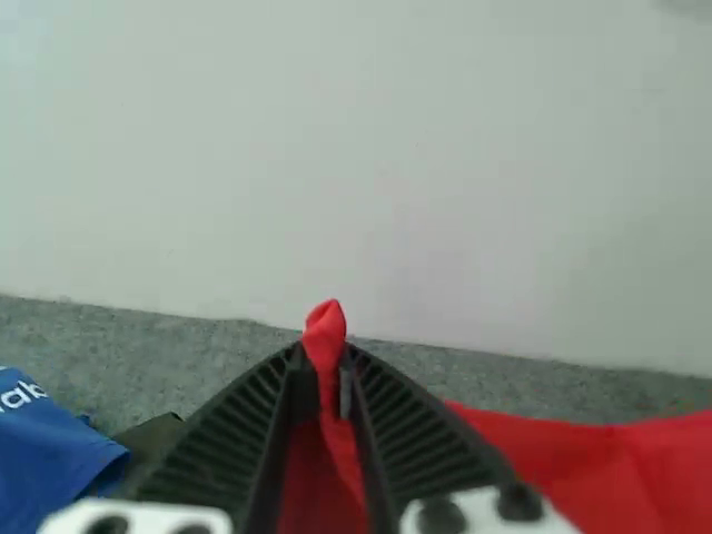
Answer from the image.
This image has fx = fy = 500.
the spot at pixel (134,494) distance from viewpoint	3.2 in
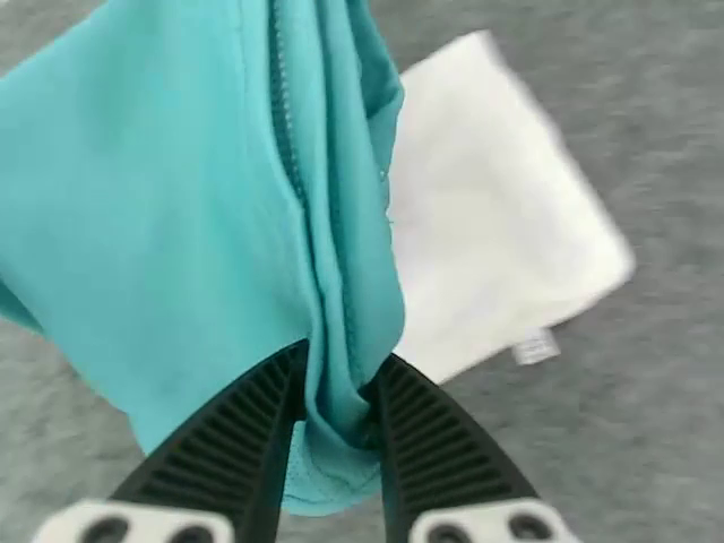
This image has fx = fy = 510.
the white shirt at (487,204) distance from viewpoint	9.7 in
